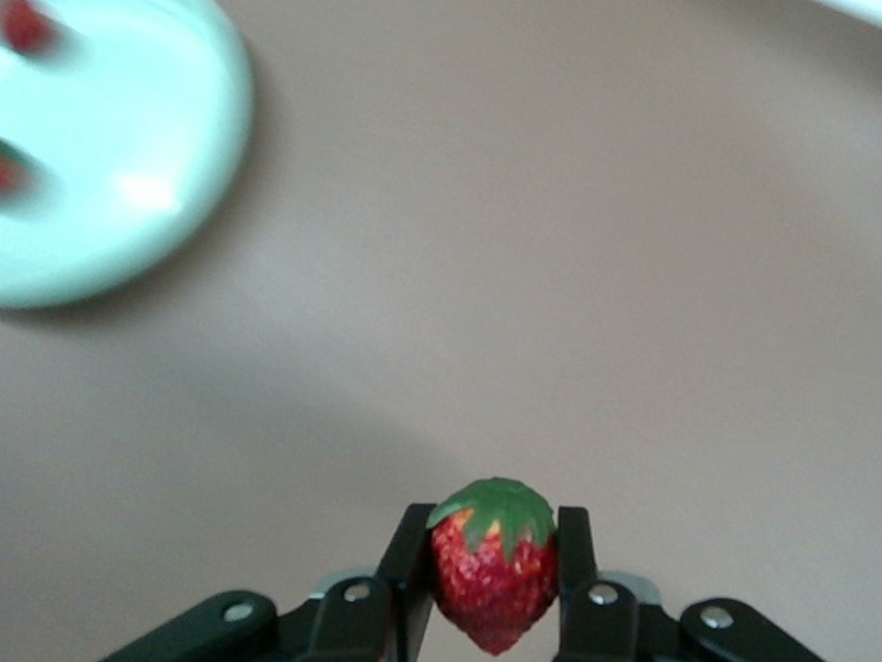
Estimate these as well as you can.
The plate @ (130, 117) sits 34 centimetres from the camera.
